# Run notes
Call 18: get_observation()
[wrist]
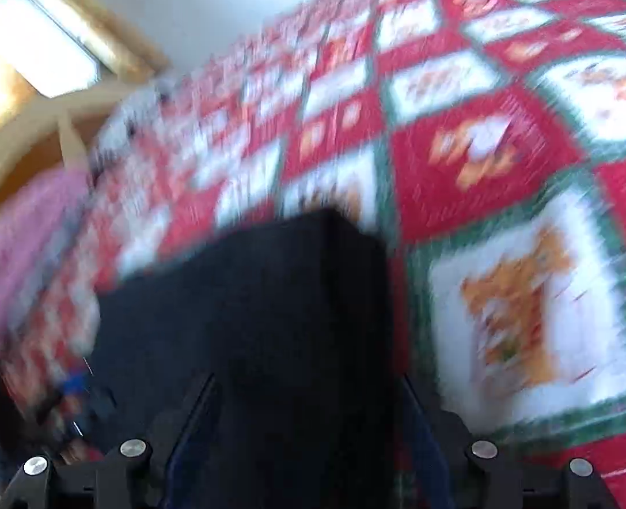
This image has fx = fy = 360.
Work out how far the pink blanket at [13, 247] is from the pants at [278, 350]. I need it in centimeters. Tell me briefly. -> 95.5cm or so.
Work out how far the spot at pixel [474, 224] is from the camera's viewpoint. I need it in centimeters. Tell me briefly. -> Around 14.5cm.
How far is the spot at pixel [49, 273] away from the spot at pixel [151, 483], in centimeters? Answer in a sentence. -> It's about 95.5cm.
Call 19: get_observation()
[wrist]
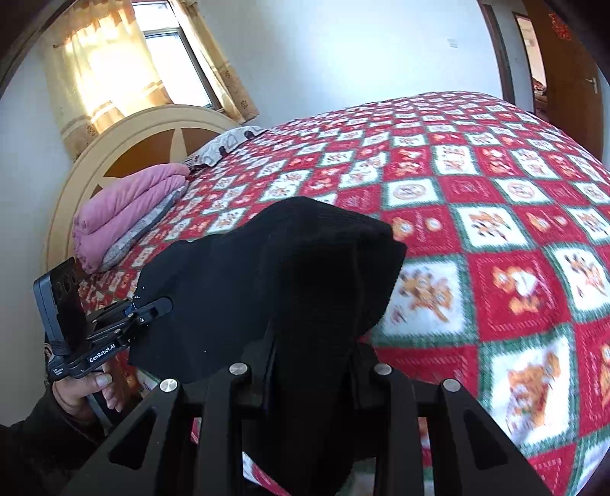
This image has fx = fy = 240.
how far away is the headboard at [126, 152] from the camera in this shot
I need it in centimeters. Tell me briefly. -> Roughly 88.3cm from the viewpoint.
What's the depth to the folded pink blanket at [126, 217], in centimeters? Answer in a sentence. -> That's 64.6cm.
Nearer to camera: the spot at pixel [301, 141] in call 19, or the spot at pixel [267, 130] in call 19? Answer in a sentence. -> The spot at pixel [301, 141] in call 19 is nearer the lens.
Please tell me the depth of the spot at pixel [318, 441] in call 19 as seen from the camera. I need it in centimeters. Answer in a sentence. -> I'd say 7.2cm.
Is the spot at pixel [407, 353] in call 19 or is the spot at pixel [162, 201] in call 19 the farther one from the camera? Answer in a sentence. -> My answer is the spot at pixel [162, 201] in call 19.
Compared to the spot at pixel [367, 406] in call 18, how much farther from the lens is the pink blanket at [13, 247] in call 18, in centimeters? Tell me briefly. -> Around 57.0cm deeper.
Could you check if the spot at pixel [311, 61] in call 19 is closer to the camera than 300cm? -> Yes.
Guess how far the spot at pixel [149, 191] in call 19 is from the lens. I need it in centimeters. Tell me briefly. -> Around 73.3cm.
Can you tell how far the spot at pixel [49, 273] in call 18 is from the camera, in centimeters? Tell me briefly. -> About 74.8cm from the camera.
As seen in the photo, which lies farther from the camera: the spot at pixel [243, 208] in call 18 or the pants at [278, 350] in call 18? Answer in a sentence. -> The spot at pixel [243, 208] in call 18 lies farther out.
